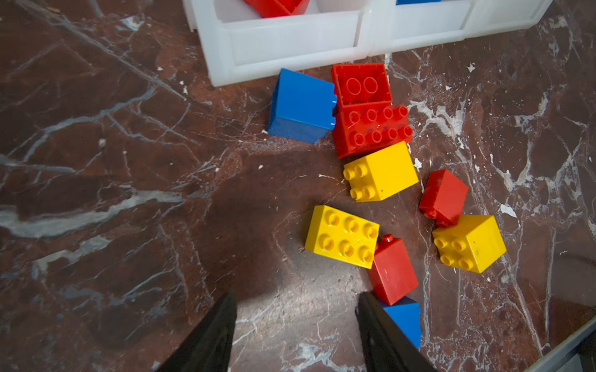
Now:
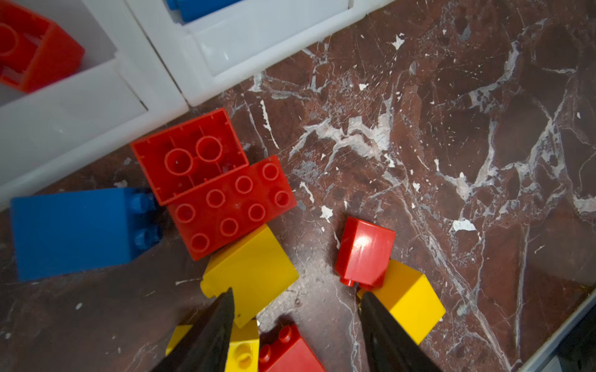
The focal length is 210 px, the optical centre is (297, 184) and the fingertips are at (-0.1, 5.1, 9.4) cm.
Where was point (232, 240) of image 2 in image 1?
[376, 146]
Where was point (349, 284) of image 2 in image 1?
[434, 215]
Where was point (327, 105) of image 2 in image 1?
[425, 92]
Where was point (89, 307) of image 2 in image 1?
[266, 170]
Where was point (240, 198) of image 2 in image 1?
[383, 121]
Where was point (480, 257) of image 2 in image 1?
[519, 241]
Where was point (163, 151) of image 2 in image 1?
[347, 76]
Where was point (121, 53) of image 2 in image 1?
[369, 6]
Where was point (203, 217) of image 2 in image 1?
[362, 124]
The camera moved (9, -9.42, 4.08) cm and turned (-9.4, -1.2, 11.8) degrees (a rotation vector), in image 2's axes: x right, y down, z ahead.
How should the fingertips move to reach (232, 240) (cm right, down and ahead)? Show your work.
Match in image 1: (376, 146)
Lens distortion: small
With the camera's turn undone = (376, 146) rotated by (9.4, 1.2, -11.8) degrees = (372, 92)
Shift in y = 92 − 240 = -148 px
Pixels from centre = 92 − 184 = -92 px
Depth = (focal length × move down − pixels from centre × move ahead) ÷ shift = (210 × (-9.42) − (-92) × 4.08) ÷ (-148) = (-1978.2 − (-375.36)) ÷ (-148) = -1602.84 ÷ (-148) = 10.8 cm
Right of the camera ≈ -3.3 cm
Down from the camera ≈ 2.7 cm
From the fingertips = (right, down, depth) − fingertips = (-3.3, 2.7, 10.8) − (-0.1, 5.1, 9.4) = (-3.2, -2.4, 1.4) cm
Between the fingers? no
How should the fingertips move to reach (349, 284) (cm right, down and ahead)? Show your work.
Match in image 1: (434, 215)
Lens distortion: small
With the camera's turn undone = (434, 215) rotated by (9.4, 1.2, -11.8) degrees = (440, 151)
Shift in y = 151 − 284 = -133 px
Pixels from centre = 151 − 184 = -33 px
Depth = (focal length × move down − pixels from centre × move ahead) ÷ shift = (210 × (-9.42) − (-33) × 4.08) ÷ (-133) = (-1978.2 − (-134.64)) ÷ (-133) = -1843.56 ÷ (-133) = 13.9 cm
Right of the camera ≈ 3.4 cm
Down from the camera ≈ 6.1 cm
From the fingertips = (right, down, depth) − fingertips = (3.4, 6.1, 13.9) − (-0.1, 5.1, 9.4) = (3.5, 1.0, 4.5) cm
Between the fingers? no
